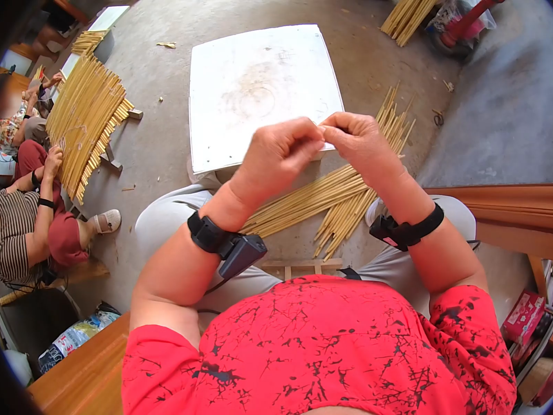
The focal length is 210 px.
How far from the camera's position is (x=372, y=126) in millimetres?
213

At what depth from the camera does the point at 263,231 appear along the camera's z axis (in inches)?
29.49

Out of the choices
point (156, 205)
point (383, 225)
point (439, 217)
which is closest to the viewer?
point (439, 217)

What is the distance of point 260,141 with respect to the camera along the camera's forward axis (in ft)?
0.710

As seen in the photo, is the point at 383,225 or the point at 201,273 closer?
the point at 201,273

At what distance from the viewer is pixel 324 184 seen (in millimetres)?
717

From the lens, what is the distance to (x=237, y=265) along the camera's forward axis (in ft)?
0.855

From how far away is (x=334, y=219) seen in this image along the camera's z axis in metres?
0.717

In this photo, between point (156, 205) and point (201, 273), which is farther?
point (156, 205)

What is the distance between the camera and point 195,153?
0.512 meters

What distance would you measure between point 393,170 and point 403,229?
0.276ft

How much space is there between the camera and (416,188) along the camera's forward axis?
212 millimetres

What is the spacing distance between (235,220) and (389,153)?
193mm

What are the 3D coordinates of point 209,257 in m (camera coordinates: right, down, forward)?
(-0.085, 0.062, 0.252)

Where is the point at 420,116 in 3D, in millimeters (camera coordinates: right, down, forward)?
(616, -399, 704)

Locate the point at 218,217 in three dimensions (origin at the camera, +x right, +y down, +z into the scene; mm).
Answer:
(-67, 12, 242)

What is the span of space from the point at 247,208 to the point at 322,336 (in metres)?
0.165

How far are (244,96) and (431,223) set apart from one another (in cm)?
50.7

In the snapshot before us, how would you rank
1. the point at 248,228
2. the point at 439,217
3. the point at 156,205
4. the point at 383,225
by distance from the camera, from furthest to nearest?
the point at 248,228 > the point at 156,205 > the point at 383,225 > the point at 439,217

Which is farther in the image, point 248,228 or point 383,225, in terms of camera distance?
point 248,228

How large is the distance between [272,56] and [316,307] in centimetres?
60.5

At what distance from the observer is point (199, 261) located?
0.811ft

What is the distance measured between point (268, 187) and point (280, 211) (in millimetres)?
509
